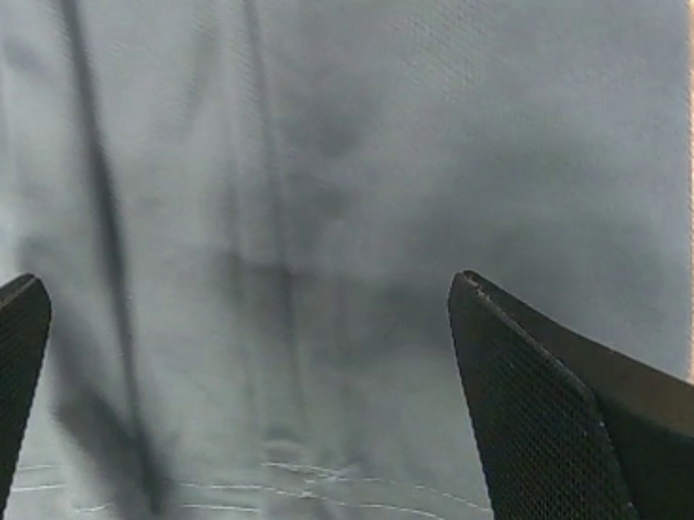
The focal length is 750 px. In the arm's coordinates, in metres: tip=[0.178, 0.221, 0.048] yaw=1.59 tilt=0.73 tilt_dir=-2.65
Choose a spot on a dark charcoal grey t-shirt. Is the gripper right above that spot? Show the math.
Dark charcoal grey t-shirt: pixel (241, 38)
Spot straight below the gripper: (300, 245)
Gap right in the picture ≈ -0.015 m
Gap up in the picture ≈ 0.048 m
Picture right, in the arm's axes = (cos(yaw), sin(yaw)) = (cos(1.59), sin(1.59)) = (-0.019, 1.000)
Picture up, in the arm's axes = (-sin(yaw), cos(yaw)) = (-1.000, -0.019)
Move = gap right × picture right + gap up × picture up = -0.015 × (-0.019, 1.000) + 0.048 × (-1.000, -0.019) = (-0.048, -0.016) m
New position = tip + move = (0.178, 0.221) + (-0.048, -0.016) = (0.130, 0.205) m
Length of the move = √((-0.048)² + (-0.016)²) = 0.051 m
Lined up (within 0.02 m)? 0.051 ≥ 0.02, so no
